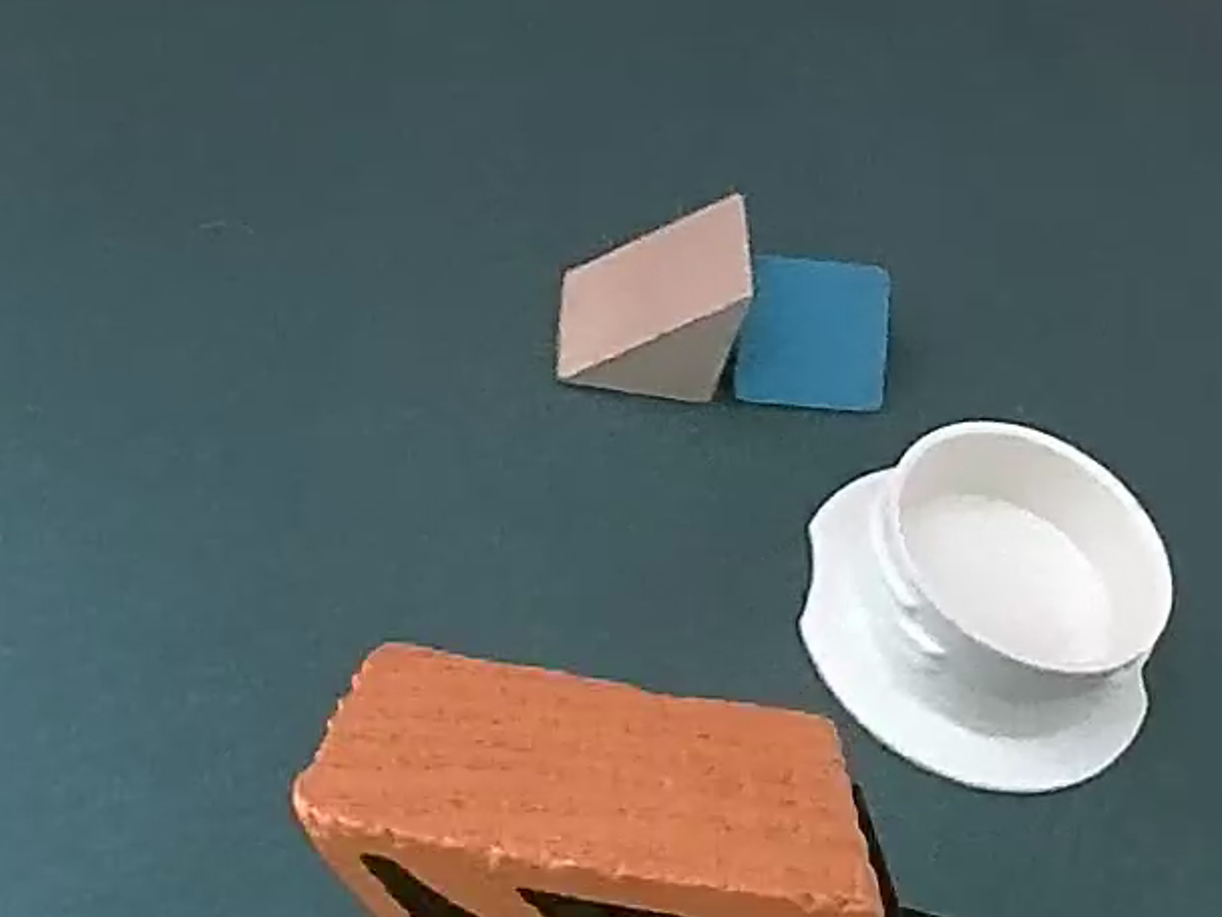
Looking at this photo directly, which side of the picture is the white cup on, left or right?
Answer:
Right
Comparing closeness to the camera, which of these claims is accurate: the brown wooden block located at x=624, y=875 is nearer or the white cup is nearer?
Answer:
The brown wooden block is nearer
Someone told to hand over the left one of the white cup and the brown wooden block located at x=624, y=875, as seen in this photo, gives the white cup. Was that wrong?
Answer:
Yes
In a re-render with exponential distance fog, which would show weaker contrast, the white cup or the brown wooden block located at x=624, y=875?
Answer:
The white cup
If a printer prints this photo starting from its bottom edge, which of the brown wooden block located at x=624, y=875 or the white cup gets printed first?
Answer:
The brown wooden block
